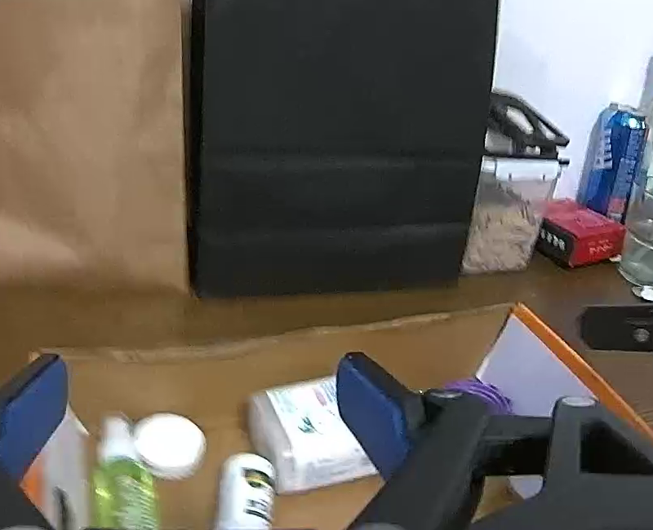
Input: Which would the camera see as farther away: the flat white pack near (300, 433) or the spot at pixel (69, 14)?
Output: The spot at pixel (69, 14)
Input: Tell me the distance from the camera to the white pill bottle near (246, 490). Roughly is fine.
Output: 305 millimetres
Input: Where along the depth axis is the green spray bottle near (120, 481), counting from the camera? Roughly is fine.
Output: 297 millimetres
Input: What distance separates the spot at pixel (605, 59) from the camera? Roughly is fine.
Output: 660 millimetres
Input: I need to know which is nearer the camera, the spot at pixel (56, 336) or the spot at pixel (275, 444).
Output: The spot at pixel (275, 444)
